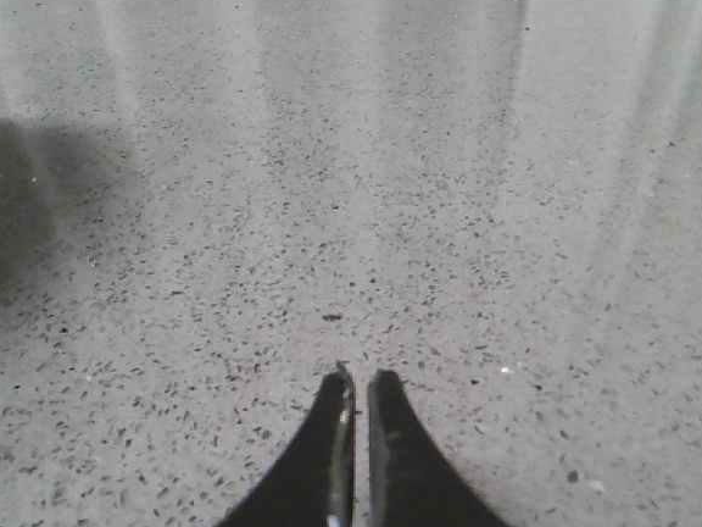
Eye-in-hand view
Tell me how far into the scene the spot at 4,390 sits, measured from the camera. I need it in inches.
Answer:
6.9
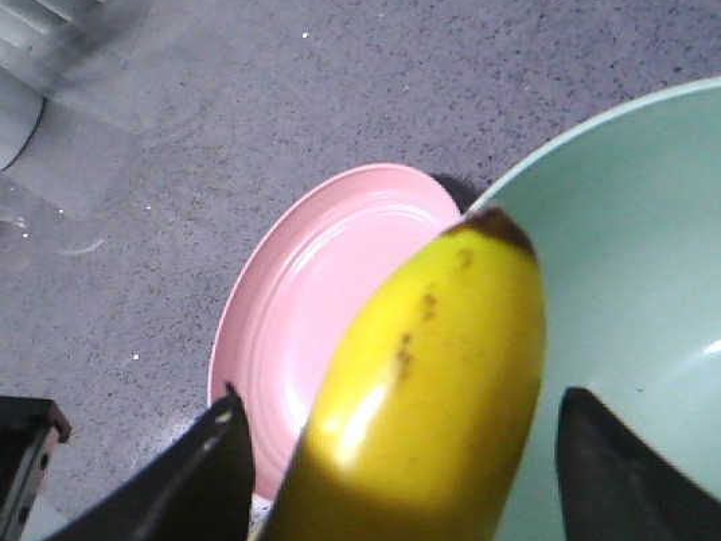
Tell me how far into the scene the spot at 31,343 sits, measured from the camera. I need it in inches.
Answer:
28.1
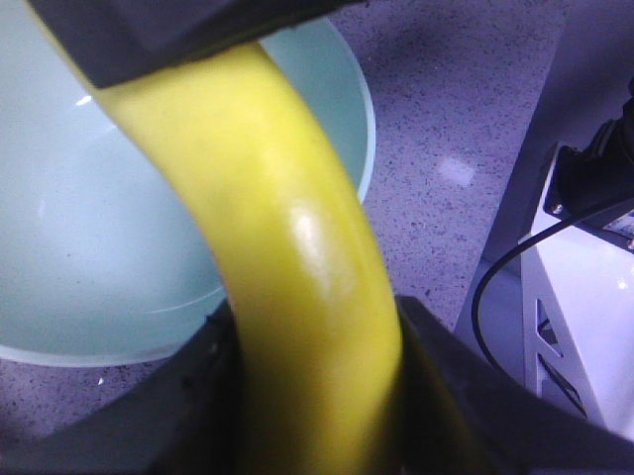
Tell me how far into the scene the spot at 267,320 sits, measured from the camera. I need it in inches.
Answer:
3.4
